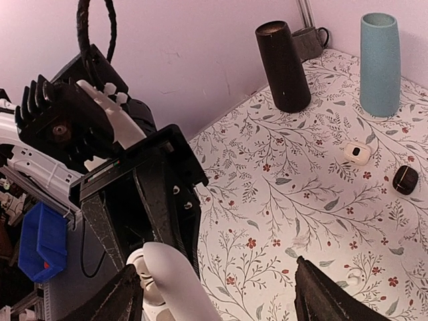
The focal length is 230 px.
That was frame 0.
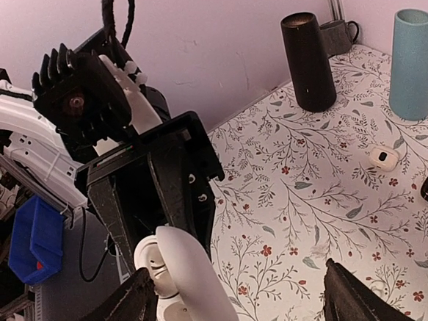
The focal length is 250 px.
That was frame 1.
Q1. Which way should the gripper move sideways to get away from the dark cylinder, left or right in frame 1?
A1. left

